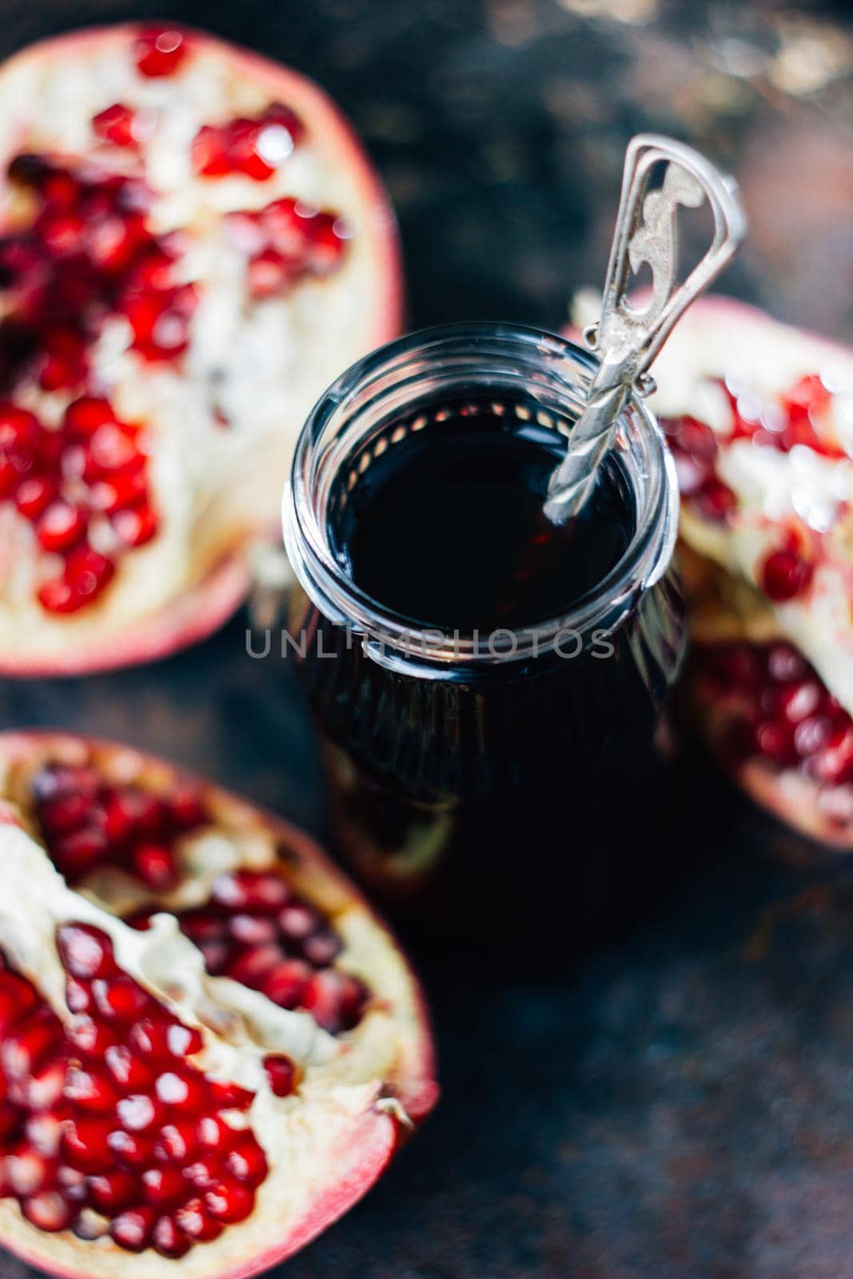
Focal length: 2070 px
In the real world, how wide is the jar neck located at column 471, row 379? 5.1cm
Tell me the width of the glass jar located at column 494, row 709 in the real world. About 5.3cm across.
I'd like to know the distance between the glass jar located at column 494, row 709 and the jar neck located at column 471, row 379. Best guess: 4.9cm.
